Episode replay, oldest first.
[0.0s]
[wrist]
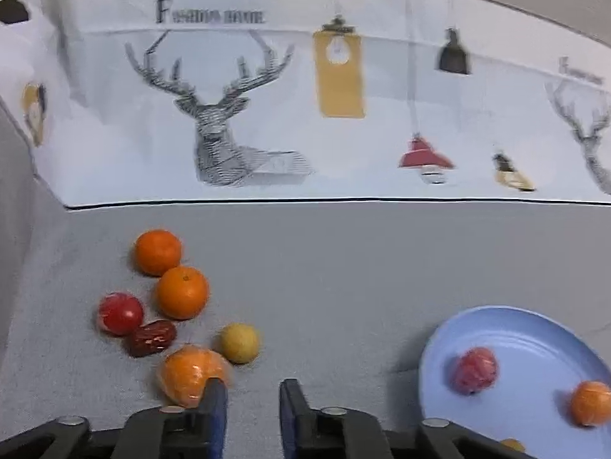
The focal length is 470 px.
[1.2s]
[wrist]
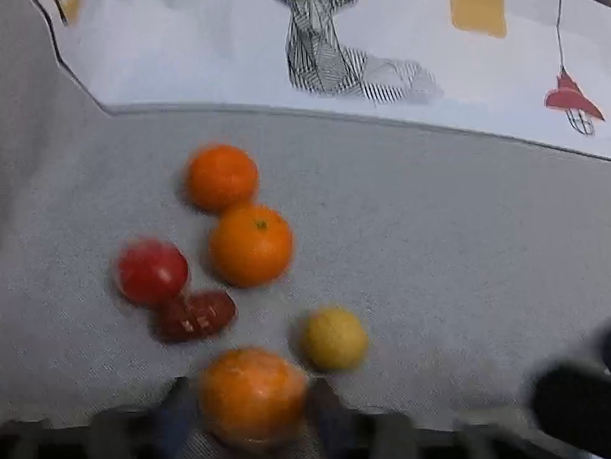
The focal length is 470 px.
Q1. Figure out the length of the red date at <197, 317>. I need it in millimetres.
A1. 36

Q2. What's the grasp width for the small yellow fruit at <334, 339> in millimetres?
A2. 27

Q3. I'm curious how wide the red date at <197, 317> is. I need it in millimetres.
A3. 20

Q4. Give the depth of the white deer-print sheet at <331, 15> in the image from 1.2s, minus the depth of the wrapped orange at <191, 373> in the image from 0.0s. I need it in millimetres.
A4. 78

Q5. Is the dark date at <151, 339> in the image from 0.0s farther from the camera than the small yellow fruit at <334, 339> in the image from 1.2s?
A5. Yes.

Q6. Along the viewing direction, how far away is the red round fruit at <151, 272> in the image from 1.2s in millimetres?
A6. 192

